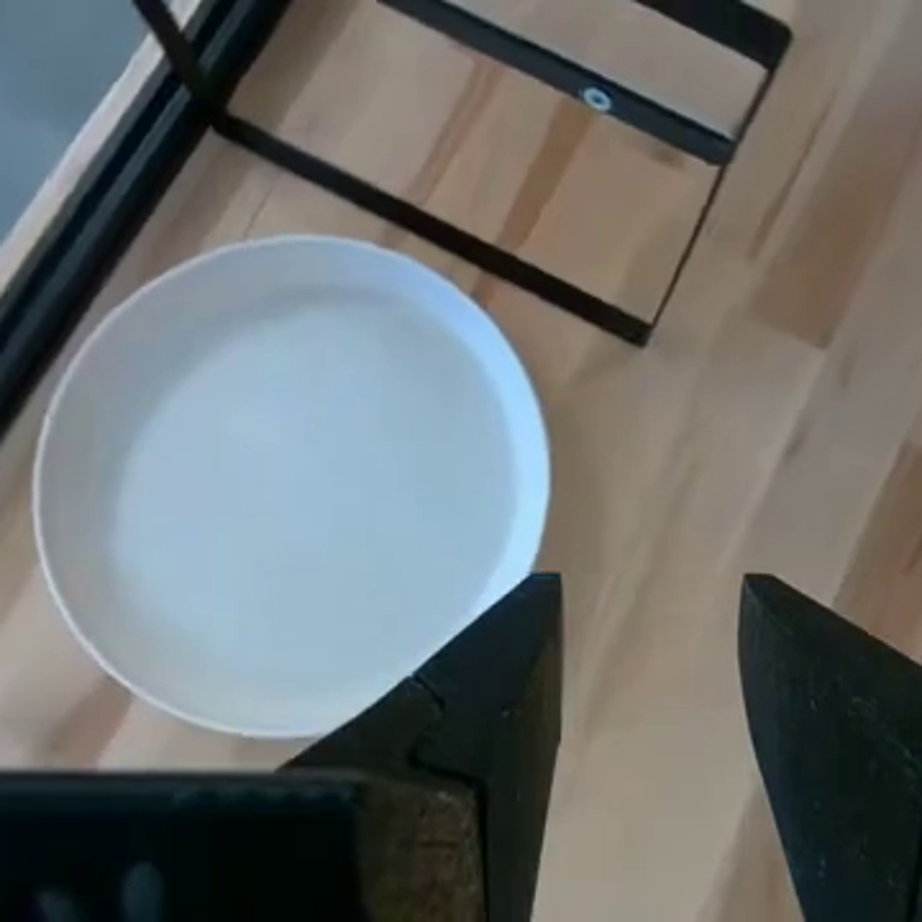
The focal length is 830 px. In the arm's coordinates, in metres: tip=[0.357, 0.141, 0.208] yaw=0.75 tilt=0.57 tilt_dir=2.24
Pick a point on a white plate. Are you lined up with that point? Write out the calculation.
White plate: pixel (290, 490)
Where the gripper would land: (588, 641)
Offset right in the picture: about -0.117 m
Offset up in the picture: about 0.059 m
Picture right, in the arm's axes = (cos(yaw), sin(yaw)) = (cos(0.75), sin(0.75)) = (0.732, 0.682)
Picture up, in the arm's axes = (-sin(yaw), cos(yaw)) = (-0.682, 0.732)
Move = offset right * picture right + offset up * picture up = -0.117 * (0.732, 0.682) + 0.059 * (-0.682, 0.732) = (-0.126, -0.037) m
New position = tip + move = (0.357, 0.141) + (-0.126, -0.037) = (0.231, 0.104) m
Distance to move = sqrt((-0.126)^2 + (-0.037)^2) = 0.131 m
Lined up (within 0.02 m)? 0.131 >= 0.02, so no
